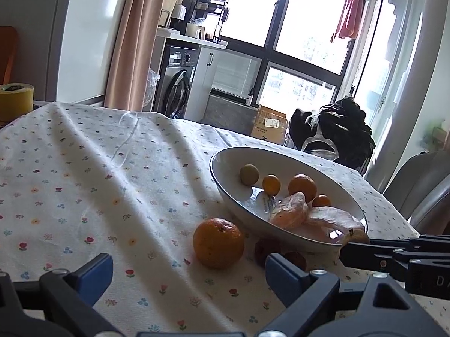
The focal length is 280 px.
Question: Width across the mandarin, please. Report lengths in centimeters. Round it. Format: JSON
Answer: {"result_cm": 4}

Question: Find the distance between the mandarin located at (218, 243) and the yellow tape roll located at (12, 101). Report lengths in centimeters. Round it. Format: JSON
Answer: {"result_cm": 40}

